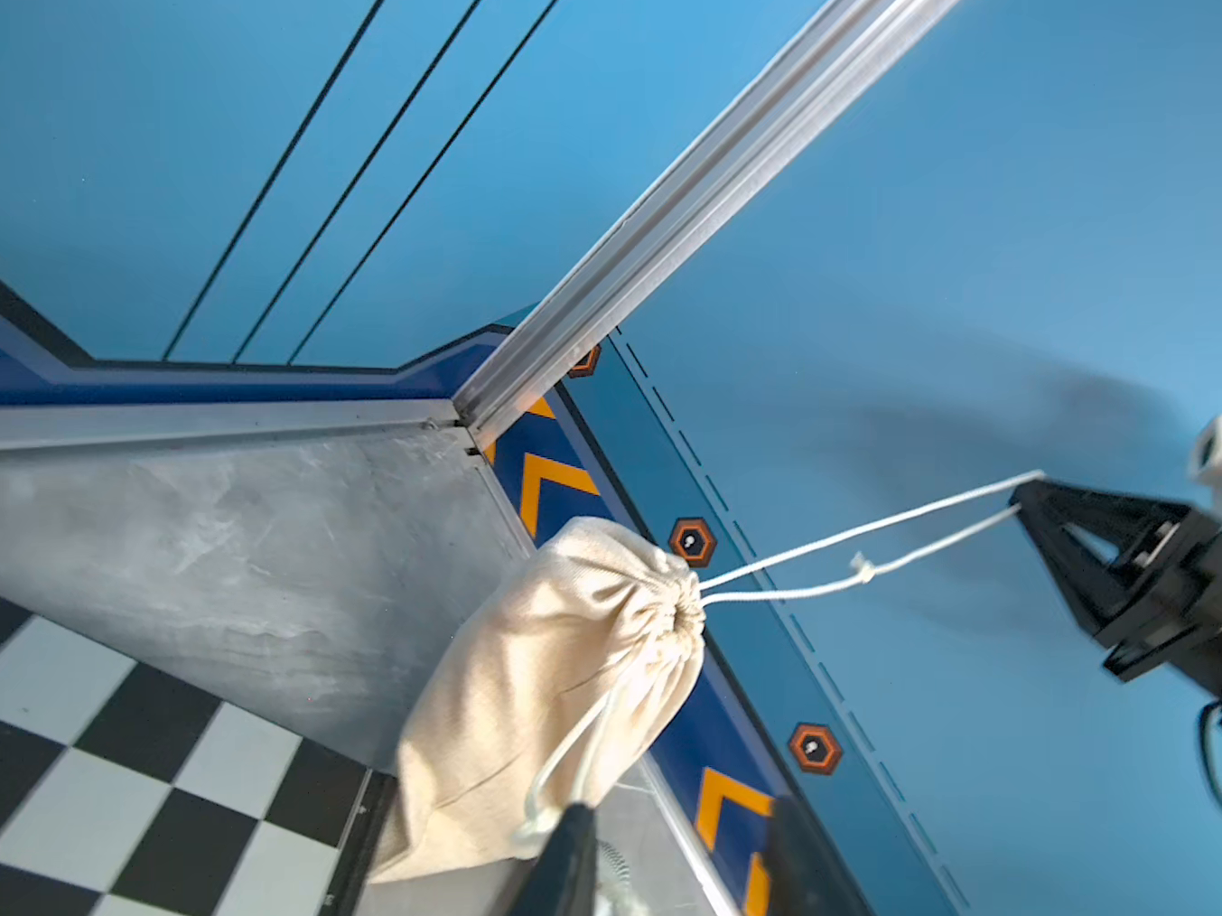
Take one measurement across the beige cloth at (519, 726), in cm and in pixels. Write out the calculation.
Actual size ~ 21.4 cm
Edges: (379, 881), (674, 555)
Size in the image = sqrt((674 - 379)**2 + (881 - 555)**2) = 440 px
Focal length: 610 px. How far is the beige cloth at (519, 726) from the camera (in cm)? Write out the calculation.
Depth = focal length * actual size / size in the image = 610 * 21.4 / 440 = 29.7 cm
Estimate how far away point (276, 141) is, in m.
0.275
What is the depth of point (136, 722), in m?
0.238
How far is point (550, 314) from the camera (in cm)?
53.2
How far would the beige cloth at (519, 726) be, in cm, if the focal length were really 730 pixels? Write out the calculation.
Depth = focal length * actual size / size in the image = 730 * 21.4 / 440 = 35.5 cm
